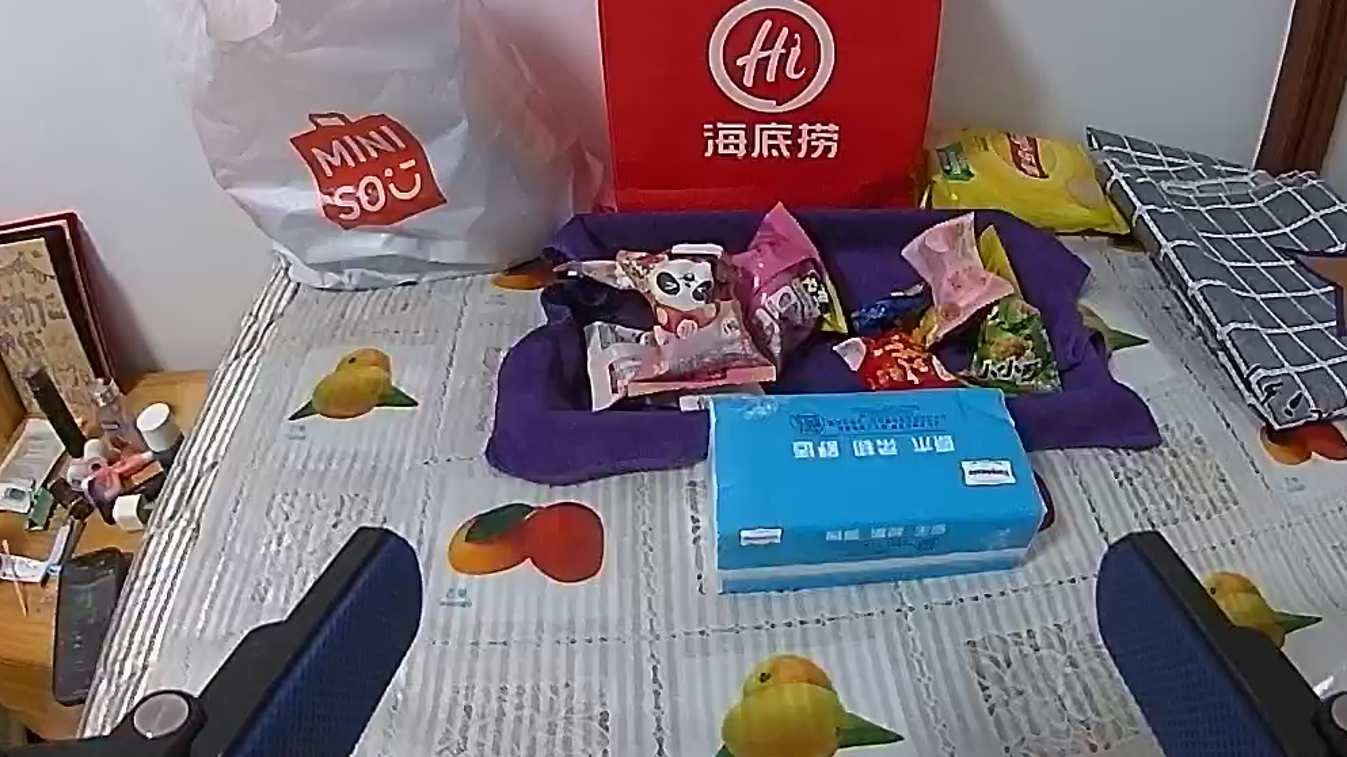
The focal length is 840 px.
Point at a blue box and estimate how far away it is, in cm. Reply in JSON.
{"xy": [895, 483], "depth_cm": 38.0}
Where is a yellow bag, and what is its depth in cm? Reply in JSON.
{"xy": [986, 171], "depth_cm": 65.2}
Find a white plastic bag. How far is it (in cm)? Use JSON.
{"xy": [368, 115], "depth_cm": 48.3}
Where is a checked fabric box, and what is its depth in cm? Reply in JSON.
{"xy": [1258, 250], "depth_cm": 63.1}
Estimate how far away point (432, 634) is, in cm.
36.5
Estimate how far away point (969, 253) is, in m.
0.516
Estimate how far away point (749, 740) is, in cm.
33.1
